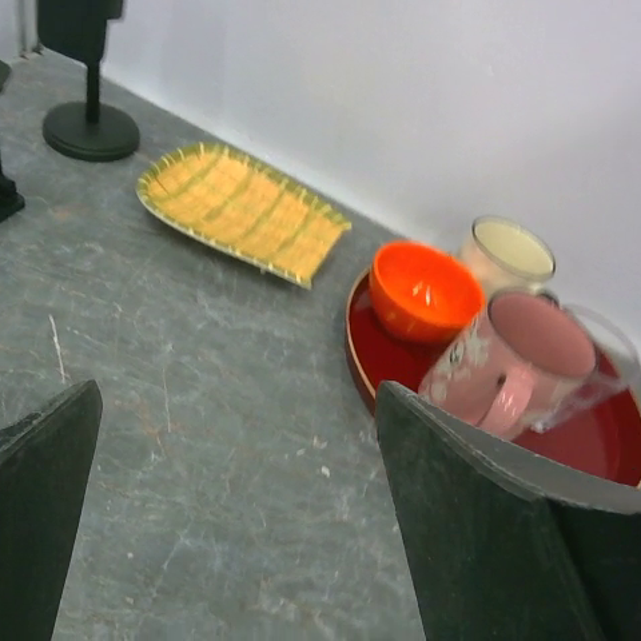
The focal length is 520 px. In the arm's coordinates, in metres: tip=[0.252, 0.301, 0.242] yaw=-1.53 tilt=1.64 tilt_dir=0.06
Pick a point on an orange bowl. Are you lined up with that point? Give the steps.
Orange bowl: at (426, 297)
Going straight down, the gripper lands at: (152, 619)
Error right in the image ~ 0.232 m
Error up in the image ~ 0.289 m
Image right, in the arm's axes = (cos(yaw), sin(yaw)) = (cos(-1.53), sin(-1.53)) = (0.041, -0.999)
Image up, in the arm's axes = (-sin(yaw), cos(yaw)) = (0.999, 0.041)
Move = error right * image right + error up * image up = 0.232 * (0.041, -0.999) + 0.289 * (0.999, 0.041) = (0.298, -0.220) m
New position = tip + move = (0.252, 0.301) + (0.298, -0.220) = (0.550, 0.081) m
Length of the move = sqrt(0.298**2 + (-0.220)**2) = 0.370 m
Lined up (within 0.02 m)? 0.370 >= 0.02, so no
